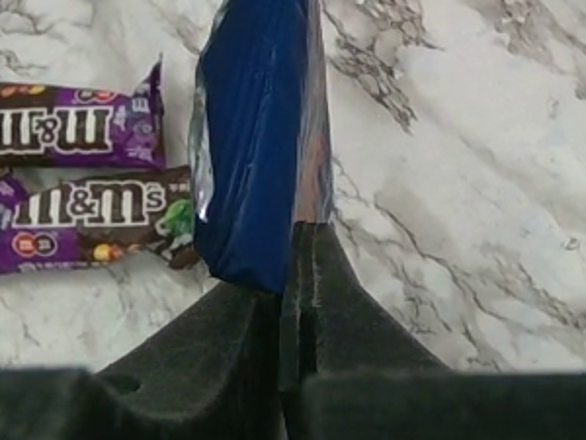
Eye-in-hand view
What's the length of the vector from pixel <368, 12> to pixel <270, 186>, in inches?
13.9 in.

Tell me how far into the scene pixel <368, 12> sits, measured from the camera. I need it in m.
0.443 m.

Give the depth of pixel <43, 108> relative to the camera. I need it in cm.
38.7 cm.

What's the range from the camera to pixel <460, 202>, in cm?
40.1 cm.

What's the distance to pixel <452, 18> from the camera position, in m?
0.441 m.

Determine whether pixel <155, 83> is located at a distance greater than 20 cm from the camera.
Yes.

